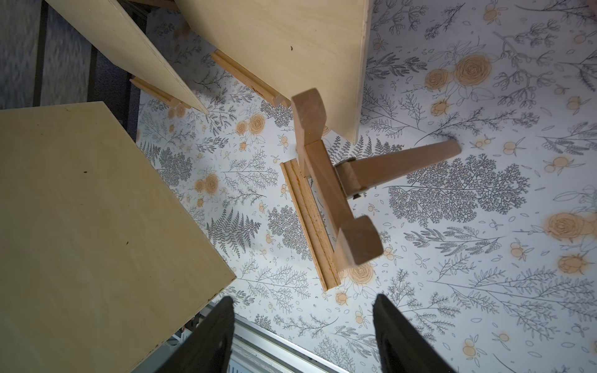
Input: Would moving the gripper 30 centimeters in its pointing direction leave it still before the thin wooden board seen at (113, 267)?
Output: No
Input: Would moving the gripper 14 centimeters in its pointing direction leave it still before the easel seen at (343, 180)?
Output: No
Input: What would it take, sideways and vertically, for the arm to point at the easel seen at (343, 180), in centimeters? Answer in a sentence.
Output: You'd go 2.7 centimeters right and 2.9 centimeters up.
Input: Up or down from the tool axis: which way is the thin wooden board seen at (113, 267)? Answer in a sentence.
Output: Go down.
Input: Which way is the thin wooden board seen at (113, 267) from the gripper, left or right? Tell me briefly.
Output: Looks like left.
